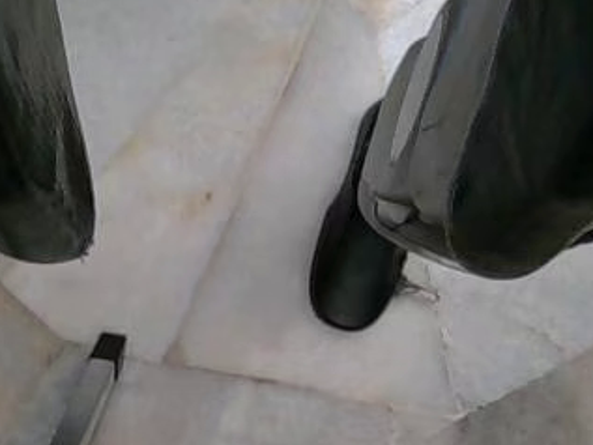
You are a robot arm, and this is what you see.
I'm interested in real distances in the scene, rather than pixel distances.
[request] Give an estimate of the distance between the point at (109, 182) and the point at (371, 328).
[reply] approximately 9.7 inches
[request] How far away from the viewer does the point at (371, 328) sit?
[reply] approximately 24.3 inches
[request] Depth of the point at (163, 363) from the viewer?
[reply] approximately 23.8 inches
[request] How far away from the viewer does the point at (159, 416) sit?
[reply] approximately 23.5 inches
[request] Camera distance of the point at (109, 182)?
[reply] approximately 24.6 inches
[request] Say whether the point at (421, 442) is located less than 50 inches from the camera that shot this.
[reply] yep
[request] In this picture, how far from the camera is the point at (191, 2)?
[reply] approximately 25.5 inches
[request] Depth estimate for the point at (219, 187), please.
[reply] approximately 24.6 inches
